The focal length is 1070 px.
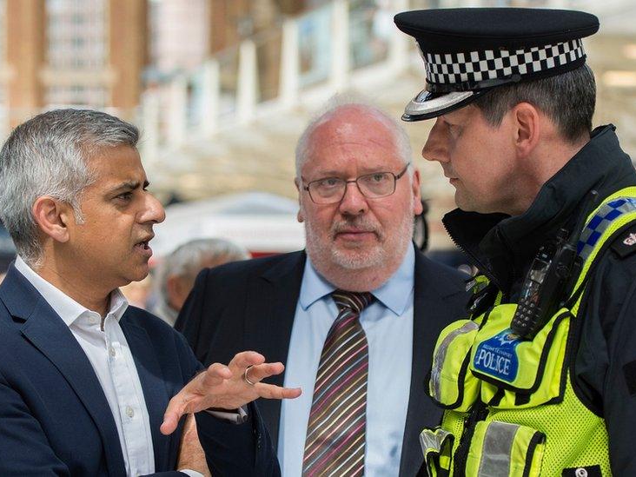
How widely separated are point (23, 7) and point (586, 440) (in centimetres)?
3243

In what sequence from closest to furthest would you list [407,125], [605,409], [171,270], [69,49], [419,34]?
[605,409] < [419,34] < [171,270] < [407,125] < [69,49]

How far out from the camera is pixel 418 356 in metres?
3.10

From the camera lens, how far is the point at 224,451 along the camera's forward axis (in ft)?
8.04

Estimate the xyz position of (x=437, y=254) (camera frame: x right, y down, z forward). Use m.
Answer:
(2.10, 0.27, 18.85)

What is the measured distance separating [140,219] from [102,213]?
9cm

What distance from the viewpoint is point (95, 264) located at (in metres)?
2.46

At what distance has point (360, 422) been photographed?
2.99 m

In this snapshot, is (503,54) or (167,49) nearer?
(503,54)

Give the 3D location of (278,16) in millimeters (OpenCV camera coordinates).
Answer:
(-1311, -7380, 35679)

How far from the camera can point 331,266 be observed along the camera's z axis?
320cm

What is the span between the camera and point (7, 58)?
105 feet

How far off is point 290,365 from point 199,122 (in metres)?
15.5

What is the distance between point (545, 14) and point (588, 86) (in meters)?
0.16

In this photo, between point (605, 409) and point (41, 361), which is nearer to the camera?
point (605, 409)

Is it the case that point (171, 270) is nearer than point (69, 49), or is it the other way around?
point (171, 270)

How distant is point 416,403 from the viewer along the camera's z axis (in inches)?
118

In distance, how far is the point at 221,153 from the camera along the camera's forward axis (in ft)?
61.9

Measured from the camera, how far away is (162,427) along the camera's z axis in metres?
2.23

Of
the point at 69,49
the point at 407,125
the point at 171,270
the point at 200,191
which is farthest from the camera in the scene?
the point at 69,49

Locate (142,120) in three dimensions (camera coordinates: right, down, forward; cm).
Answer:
(-356, -240, 2188)

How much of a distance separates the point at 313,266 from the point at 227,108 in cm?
1377

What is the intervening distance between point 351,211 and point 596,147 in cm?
125
